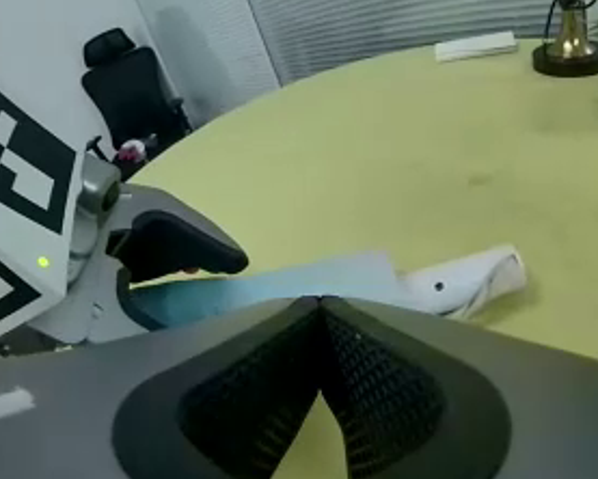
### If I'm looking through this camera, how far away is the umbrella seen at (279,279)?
22.4 centimeters

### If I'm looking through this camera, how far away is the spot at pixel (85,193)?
14.3 centimeters

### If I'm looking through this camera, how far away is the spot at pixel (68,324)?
13.5 centimeters

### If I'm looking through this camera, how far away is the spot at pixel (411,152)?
36.4 centimeters

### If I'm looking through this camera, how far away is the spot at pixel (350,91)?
58.7 centimeters

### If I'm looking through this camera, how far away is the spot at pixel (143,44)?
176.4 centimeters

